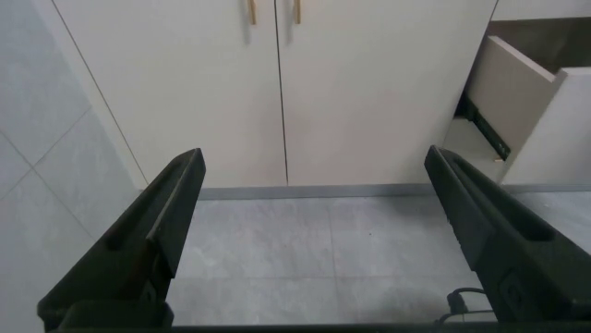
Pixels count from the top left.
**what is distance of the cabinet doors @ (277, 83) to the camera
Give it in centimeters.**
66.7cm.

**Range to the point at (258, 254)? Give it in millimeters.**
869mm.

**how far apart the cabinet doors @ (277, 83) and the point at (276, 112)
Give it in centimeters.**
7.5cm.

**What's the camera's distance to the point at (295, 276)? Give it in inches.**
32.2in.

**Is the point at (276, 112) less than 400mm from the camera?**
No.

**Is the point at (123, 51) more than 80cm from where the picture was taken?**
No.

